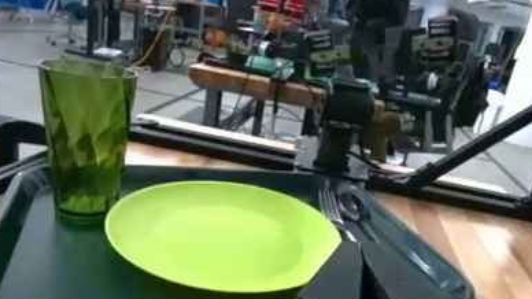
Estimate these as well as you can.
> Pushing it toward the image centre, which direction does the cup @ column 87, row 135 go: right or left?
Right.
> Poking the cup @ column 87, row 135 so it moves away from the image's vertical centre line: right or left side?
Right.
